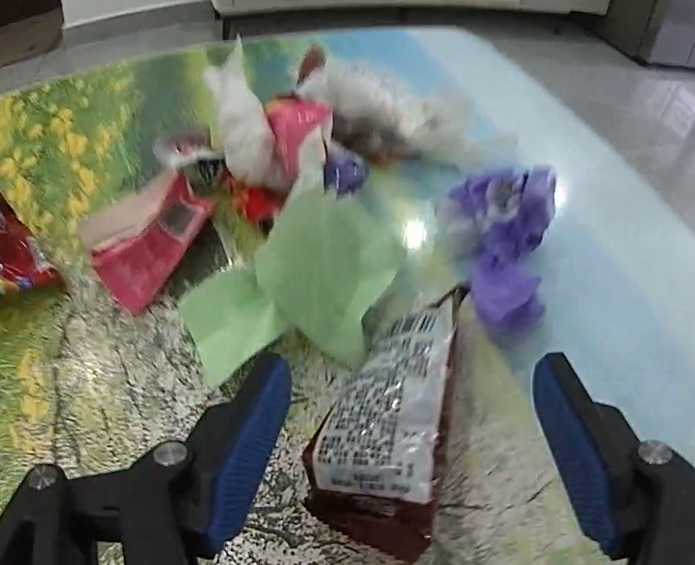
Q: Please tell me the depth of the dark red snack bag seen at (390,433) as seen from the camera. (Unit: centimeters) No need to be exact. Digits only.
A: 14
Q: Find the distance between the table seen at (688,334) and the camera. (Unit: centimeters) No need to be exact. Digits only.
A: 21
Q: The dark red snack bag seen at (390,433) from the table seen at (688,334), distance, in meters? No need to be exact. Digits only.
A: 0.19
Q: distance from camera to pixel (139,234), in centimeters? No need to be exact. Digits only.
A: 20
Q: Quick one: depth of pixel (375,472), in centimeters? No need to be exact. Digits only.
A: 14
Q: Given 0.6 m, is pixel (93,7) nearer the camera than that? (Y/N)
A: N.
